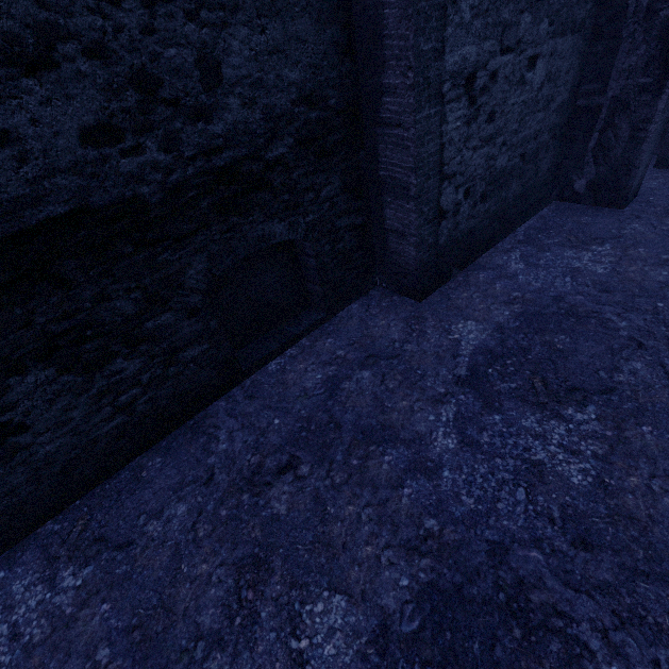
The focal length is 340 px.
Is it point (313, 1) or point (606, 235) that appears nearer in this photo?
point (313, 1)

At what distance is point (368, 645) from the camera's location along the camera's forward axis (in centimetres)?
223

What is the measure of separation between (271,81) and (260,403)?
326 cm

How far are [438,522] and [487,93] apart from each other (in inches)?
184

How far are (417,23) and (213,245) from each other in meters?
2.72

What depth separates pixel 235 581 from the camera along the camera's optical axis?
2.64 m

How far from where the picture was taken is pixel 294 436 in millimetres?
3559

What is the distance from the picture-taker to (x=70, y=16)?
213cm

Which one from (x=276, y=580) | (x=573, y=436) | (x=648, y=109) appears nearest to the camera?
(x=276, y=580)

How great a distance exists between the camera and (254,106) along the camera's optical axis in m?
3.09

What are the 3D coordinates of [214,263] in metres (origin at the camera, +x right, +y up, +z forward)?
(-1.21, 0.72, 3.43)

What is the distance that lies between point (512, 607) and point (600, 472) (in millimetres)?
1310

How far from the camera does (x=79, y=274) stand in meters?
2.70

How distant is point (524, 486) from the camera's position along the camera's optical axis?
279 cm

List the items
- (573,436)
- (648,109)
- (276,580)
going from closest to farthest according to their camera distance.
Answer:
(276,580) → (573,436) → (648,109)

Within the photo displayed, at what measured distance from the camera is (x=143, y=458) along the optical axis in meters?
3.69

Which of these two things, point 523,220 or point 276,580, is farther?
point 523,220

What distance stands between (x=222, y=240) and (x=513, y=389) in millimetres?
3323

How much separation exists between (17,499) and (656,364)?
245 inches

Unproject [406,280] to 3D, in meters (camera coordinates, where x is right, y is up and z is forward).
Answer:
(1.03, 0.78, 4.87)

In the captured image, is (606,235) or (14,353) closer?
(14,353)

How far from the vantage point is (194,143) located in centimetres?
288

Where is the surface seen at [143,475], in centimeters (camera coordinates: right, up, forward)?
(-198, -146, 352)
